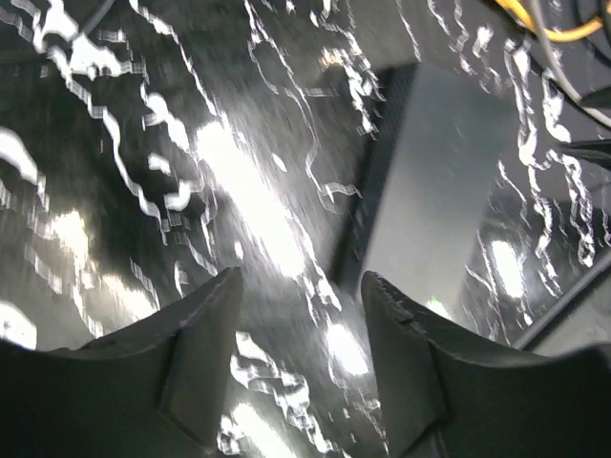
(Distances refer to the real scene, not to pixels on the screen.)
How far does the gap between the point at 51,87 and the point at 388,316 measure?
182mm

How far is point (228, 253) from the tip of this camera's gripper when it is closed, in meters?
0.093

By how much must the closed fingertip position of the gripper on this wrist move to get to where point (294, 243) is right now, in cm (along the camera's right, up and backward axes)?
(-0.6, 1.2, -9.8)

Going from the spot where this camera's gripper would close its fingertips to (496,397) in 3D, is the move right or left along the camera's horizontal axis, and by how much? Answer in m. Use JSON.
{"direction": "right", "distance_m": 0.027}

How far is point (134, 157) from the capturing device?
19.5 cm

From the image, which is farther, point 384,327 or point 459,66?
point 459,66

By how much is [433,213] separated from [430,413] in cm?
20.4

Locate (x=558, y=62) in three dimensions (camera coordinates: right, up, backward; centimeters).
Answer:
(21.6, 14.6, -31.6)

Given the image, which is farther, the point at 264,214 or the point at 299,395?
the point at 299,395

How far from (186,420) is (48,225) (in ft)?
0.485

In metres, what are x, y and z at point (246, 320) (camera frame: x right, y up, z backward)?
(-0.040, -0.058, -0.246)

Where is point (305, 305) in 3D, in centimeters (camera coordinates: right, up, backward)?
(-0.1, -5.2, -26.4)

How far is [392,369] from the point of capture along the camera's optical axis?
4.17 inches

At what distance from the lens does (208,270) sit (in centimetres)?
22.7

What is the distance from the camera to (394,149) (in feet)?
0.772

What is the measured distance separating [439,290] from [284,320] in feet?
0.394

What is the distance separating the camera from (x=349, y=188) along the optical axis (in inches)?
10.07

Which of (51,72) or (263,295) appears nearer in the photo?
(51,72)

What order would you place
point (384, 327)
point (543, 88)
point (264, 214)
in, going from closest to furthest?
point (384, 327) → point (264, 214) → point (543, 88)

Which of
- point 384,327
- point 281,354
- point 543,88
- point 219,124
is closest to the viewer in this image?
point 384,327

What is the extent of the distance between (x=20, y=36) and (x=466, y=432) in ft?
0.722

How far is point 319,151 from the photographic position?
9.42 inches

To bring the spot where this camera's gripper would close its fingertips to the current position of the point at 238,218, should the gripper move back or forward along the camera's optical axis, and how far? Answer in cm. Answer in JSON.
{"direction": "forward", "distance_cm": 7.8}

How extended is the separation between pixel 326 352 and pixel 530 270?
0.763 ft

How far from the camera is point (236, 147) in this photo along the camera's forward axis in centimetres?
21.6

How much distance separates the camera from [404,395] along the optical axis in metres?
0.093

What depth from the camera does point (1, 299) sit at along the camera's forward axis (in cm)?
18.4
